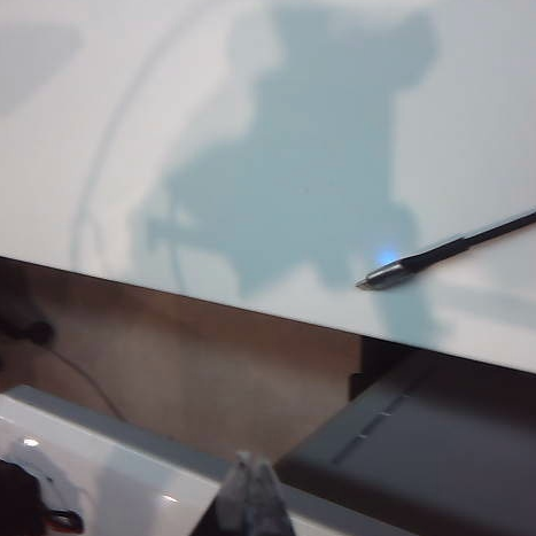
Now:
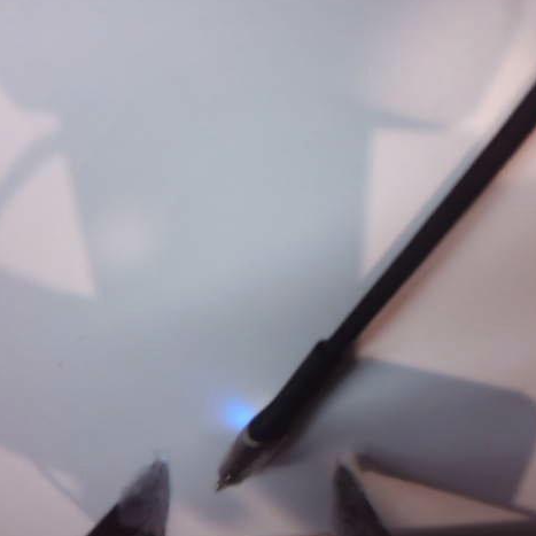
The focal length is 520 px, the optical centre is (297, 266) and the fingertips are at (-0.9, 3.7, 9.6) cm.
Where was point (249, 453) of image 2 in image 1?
[394, 271]
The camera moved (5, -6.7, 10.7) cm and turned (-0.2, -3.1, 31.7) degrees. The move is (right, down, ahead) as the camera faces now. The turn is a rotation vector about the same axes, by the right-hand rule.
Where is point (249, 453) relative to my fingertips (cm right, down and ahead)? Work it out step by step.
Match in image 1: (394, 271)
Lens distortion: small
Without the rotation = (394, 271) rotated by (0.2, 3.1, -31.7) degrees = (410, 209)
Parallax in y = 209 - 453 = -244 px
Pixels from centre = 209 - 266 = -57 px
Depth = (focal length * move down - pixels from centre * move ahead) / parallax = (520 * (-6.7) - (-57) * 10.7) / (-244) = (-3484 - (-609.9)) / (-244) = -2874.1 / (-244) = 11.8 cm
Right of the camera = (x - centre x) * depth / focal length = (249 - 297) * 11.8 / 520 = -1.1 cm
Down from the camera = (y - centre y) * depth / focal length = (453 - 266) * 11.8 / 520 = 4.2 cm
From the fingertips = (right, down, depth) - fingertips = (-1.1, 4.2, 11.8) - (-0.9, 3.7, 9.6) = (-0.2, 0.5, 2.2) cm
Between the fingers? no
